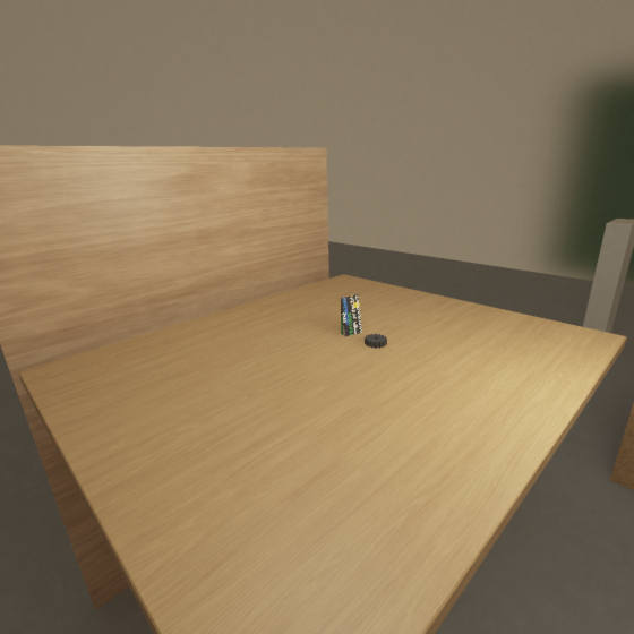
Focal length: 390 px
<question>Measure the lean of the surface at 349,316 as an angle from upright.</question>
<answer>roughly 11°</answer>
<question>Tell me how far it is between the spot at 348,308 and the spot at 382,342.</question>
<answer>roughly 12.9 cm</answer>
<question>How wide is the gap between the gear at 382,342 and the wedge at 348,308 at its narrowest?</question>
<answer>roughly 4.9 cm</answer>
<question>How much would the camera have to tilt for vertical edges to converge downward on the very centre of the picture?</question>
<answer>roughly 69°</answer>
